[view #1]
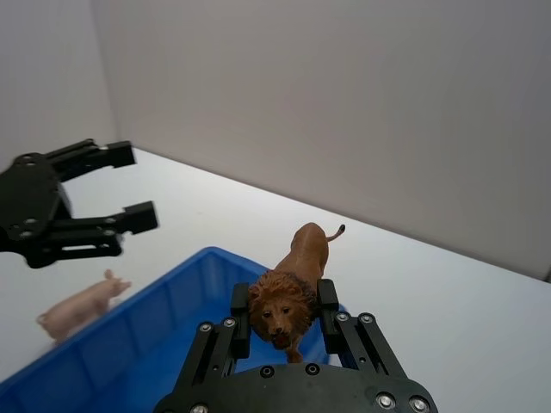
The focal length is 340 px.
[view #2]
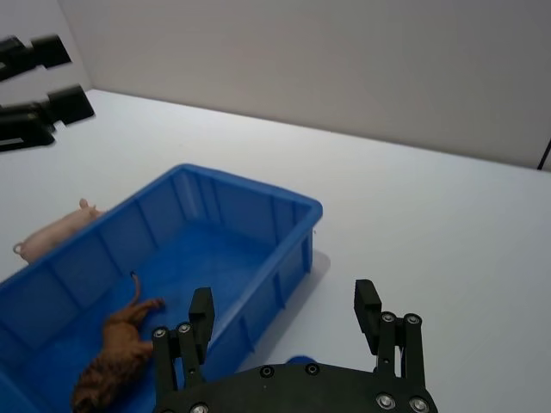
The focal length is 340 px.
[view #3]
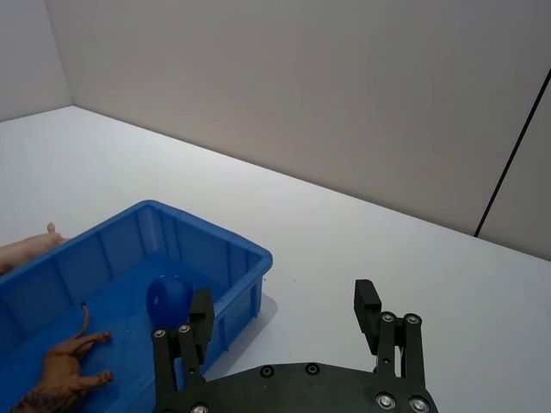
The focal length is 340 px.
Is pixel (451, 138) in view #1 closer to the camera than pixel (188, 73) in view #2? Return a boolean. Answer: true
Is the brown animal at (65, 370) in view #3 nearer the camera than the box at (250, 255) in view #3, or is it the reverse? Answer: brown animal
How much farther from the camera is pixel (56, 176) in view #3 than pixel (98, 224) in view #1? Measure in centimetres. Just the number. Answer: 38.1
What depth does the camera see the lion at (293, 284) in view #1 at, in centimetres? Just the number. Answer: 15.4
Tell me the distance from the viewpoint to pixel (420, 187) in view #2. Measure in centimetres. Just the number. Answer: 42.1
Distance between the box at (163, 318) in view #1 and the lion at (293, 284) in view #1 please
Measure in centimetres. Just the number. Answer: 24.3
